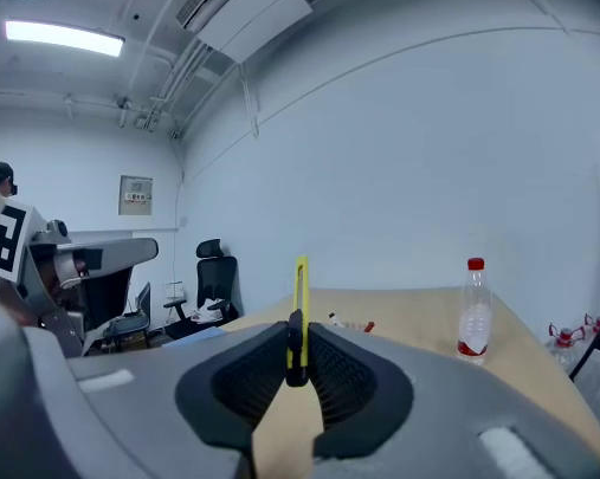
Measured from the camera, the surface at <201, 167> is 1.92 metres away.
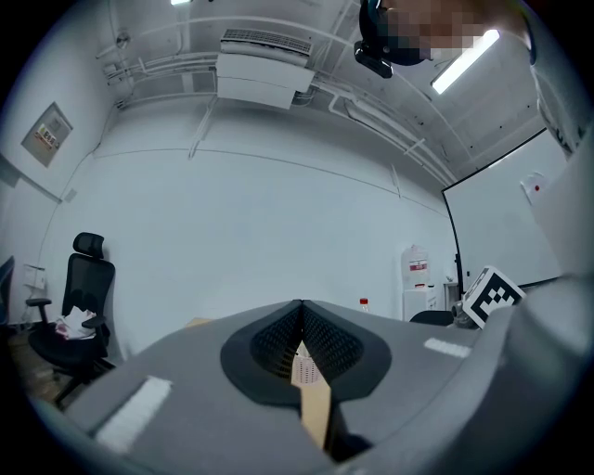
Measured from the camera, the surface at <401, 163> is 2.06 metres away.
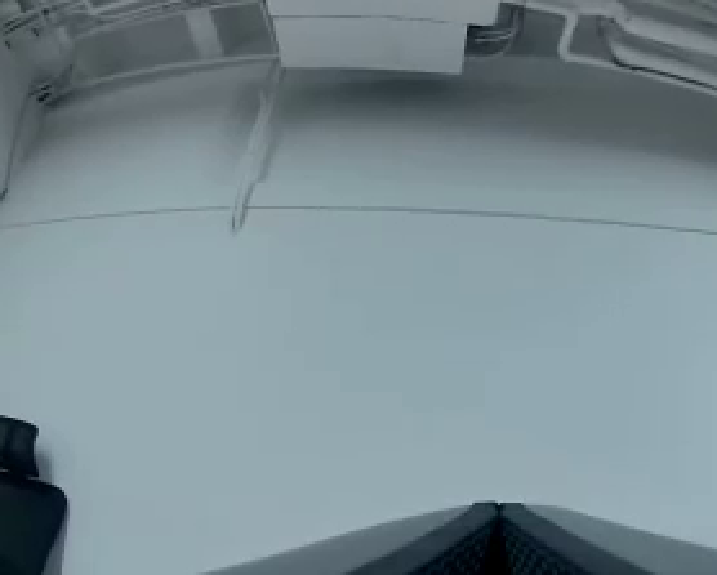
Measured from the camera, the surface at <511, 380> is 1.07 metres away.
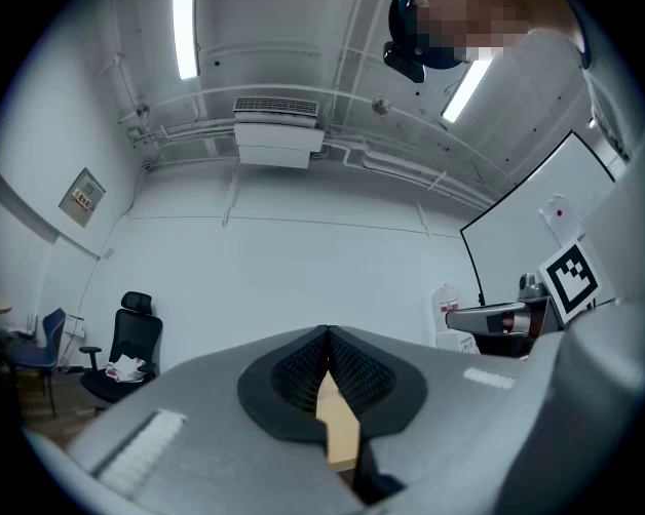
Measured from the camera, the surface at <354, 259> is 1.53 metres away.
